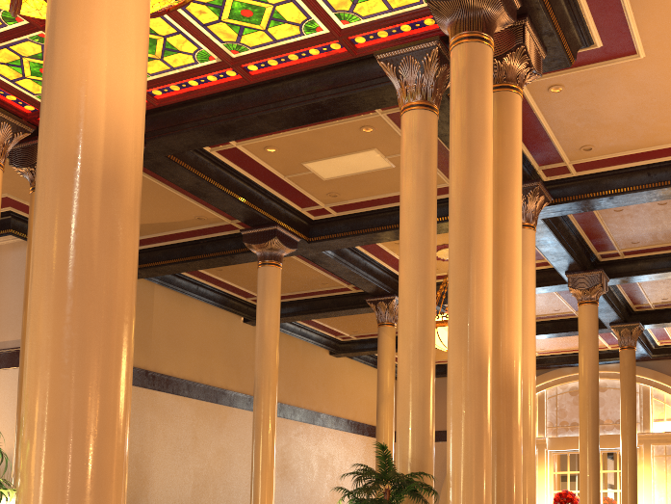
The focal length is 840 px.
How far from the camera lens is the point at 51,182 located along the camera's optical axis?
3.07 meters

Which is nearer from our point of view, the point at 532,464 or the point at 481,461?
the point at 481,461

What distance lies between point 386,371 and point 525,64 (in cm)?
901

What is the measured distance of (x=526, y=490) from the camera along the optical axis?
32.8ft

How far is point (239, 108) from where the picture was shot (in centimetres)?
986

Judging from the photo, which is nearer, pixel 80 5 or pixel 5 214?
pixel 80 5

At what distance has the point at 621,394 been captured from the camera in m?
17.6

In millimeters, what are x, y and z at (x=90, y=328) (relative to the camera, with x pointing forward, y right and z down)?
(2908, -814, 260)

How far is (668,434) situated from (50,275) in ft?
68.9

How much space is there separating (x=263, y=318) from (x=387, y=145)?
10.9 ft

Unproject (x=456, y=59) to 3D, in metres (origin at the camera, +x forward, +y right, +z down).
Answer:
(7.21, 0.97, -1.52)

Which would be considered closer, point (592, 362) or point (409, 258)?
point (409, 258)

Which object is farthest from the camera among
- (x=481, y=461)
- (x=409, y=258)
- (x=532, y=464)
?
(x=532, y=464)

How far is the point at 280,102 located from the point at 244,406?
994 centimetres

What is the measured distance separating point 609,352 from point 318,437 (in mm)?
8118

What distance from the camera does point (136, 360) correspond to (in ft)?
51.2

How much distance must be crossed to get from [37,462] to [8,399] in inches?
473

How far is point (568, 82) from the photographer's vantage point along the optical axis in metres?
9.41

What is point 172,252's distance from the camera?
48.9ft

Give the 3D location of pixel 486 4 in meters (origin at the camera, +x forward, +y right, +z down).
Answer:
(7.21, 1.20, -1.94)

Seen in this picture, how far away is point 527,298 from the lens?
1078 centimetres

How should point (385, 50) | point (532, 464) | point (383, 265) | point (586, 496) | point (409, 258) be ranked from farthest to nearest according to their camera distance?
point (383, 265)
point (586, 496)
point (532, 464)
point (385, 50)
point (409, 258)

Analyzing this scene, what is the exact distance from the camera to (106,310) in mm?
2956
